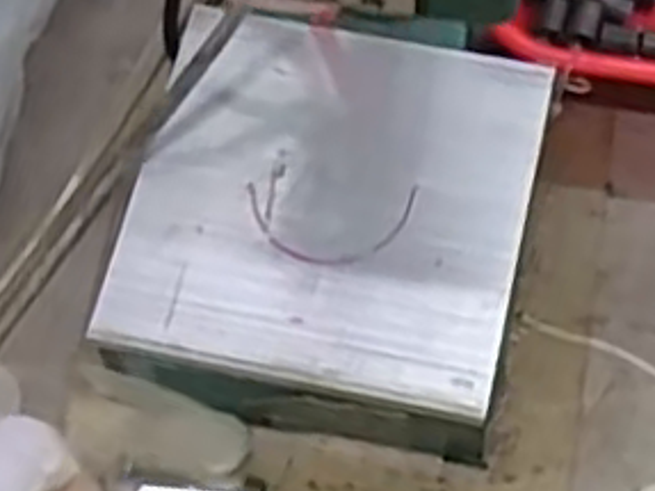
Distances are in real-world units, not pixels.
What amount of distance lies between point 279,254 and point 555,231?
108 millimetres

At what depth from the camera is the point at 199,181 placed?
40.2 cm

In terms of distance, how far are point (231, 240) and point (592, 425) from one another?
0.133 m

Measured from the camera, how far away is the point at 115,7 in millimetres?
494

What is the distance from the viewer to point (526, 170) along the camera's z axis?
0.398 m

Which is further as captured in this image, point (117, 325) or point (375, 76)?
point (375, 76)

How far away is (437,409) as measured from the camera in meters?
0.371

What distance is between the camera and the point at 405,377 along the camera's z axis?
0.371 metres

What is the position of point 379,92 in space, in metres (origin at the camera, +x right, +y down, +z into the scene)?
(0.017, -0.049, 0.416)

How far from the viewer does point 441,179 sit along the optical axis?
399 mm

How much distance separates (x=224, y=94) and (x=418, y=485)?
140mm

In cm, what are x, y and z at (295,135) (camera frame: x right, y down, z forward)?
(-1.0, -3.5, 41.2)

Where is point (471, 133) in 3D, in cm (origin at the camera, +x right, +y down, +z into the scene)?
(4.5, -3.5, 40.3)

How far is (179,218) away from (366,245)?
0.058 meters

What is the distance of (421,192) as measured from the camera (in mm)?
398

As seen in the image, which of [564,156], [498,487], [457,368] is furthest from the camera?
[564,156]

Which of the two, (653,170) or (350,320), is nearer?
(350,320)

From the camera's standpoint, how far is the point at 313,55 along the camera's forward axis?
42.5 cm

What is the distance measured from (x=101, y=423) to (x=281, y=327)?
84 mm

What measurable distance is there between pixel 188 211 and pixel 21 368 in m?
0.081

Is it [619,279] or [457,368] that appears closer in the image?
[457,368]

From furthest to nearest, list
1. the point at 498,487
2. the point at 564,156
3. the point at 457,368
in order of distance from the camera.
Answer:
the point at 564,156 → the point at 498,487 → the point at 457,368

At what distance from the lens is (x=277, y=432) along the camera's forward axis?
423 mm
